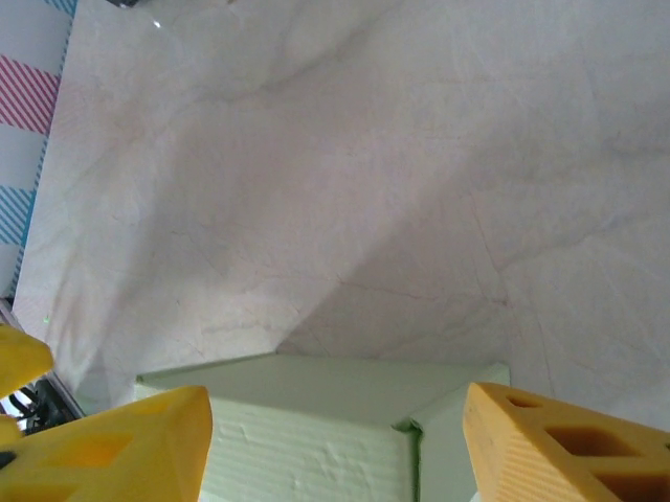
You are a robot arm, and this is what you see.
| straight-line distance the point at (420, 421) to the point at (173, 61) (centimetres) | 39.7 |
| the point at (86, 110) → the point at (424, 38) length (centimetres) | 43.9 |
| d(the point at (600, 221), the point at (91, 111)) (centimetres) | 53.1 |
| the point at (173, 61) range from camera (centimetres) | 39.0 |
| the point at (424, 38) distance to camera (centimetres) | 23.5 |
